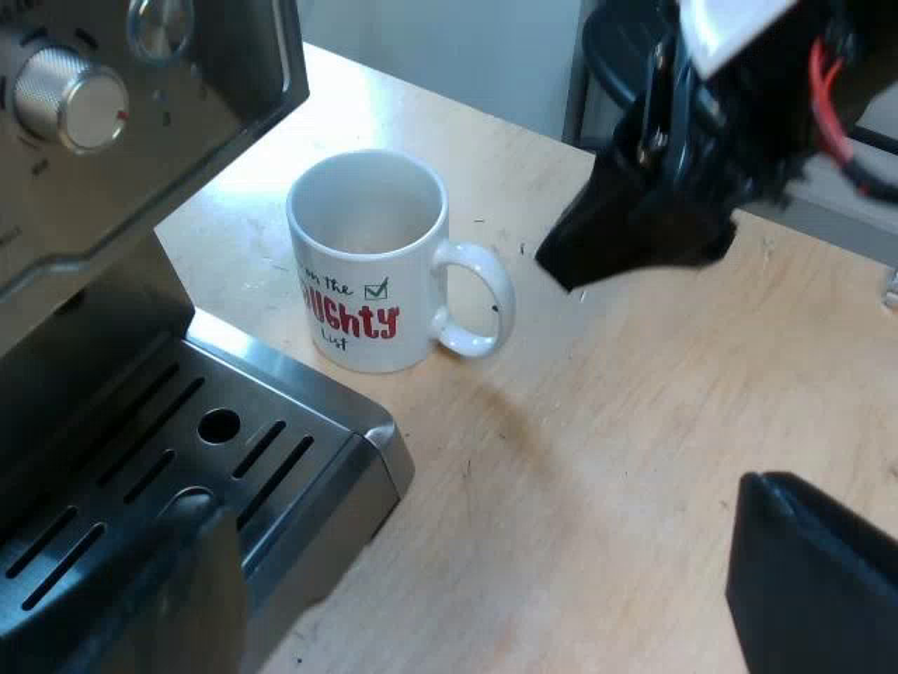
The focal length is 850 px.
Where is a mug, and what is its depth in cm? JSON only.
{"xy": [354, 287], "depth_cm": 41.6}
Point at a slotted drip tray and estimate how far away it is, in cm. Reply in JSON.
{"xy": [188, 424], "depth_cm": 38.4}
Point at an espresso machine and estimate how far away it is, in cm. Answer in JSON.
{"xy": [194, 483], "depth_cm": 36.6}
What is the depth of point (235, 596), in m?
0.116
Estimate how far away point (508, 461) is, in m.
0.444
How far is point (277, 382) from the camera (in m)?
0.402
